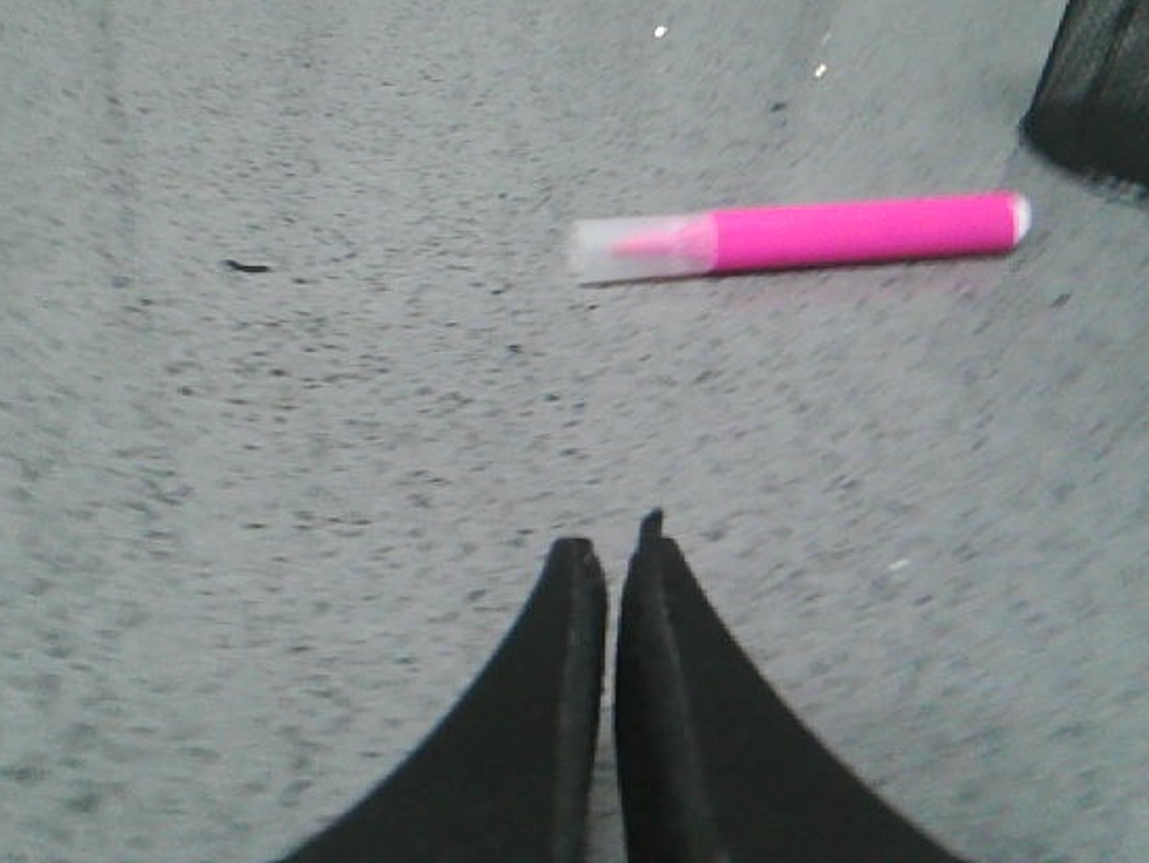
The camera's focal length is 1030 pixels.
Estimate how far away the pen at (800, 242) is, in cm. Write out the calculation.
Real span ≈ 1.6 cm
Endpoints: (798, 205), (802, 267)
Apparent span = √((802 - 798)² + (267 - 205)²) = 62 px
Distance = focal length · real span / apparent span = 1030 · 1.6 / 62 = 26.6 cm
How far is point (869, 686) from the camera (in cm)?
16.6
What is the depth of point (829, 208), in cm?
27.2
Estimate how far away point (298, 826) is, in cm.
13.7
